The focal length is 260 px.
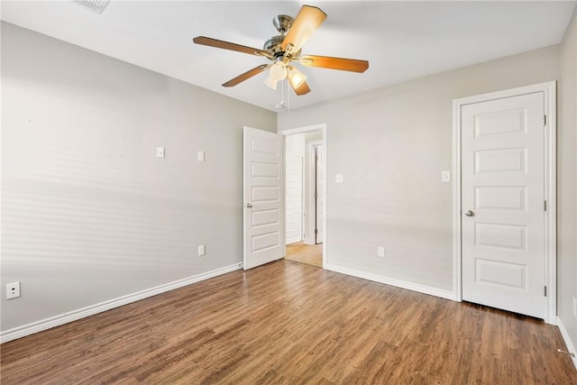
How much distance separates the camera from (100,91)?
2.44 meters

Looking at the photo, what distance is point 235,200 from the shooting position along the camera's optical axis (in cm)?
369

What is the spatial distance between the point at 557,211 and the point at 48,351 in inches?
162

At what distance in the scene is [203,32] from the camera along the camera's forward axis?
6.82 feet

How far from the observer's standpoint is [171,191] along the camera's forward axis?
117 inches

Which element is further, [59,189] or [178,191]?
[178,191]

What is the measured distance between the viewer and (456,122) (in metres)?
2.67

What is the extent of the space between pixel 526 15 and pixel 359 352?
267 centimetres

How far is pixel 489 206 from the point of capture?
251cm

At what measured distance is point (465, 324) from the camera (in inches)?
88.6

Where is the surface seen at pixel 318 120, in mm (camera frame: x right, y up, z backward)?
(436, 1042, -3791)

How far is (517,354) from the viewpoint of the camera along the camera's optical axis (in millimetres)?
1840

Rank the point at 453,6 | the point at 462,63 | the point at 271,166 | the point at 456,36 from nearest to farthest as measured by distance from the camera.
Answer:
the point at 453,6 < the point at 456,36 < the point at 462,63 < the point at 271,166

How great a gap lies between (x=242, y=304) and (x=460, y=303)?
7.21 ft

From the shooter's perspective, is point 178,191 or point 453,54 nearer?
point 453,54

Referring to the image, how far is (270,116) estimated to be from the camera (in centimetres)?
421

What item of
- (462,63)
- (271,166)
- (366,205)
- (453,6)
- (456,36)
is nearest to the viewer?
(453,6)

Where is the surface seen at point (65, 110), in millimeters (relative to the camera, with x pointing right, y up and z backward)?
(-1908, 702, -2244)

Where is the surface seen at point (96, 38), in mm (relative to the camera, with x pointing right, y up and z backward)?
(-1594, 1283, -2184)

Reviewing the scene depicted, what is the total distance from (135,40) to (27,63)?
0.83 m

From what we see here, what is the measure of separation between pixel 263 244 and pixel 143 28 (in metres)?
2.89

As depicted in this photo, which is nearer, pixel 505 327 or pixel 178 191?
pixel 505 327

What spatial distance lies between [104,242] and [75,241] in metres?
0.22
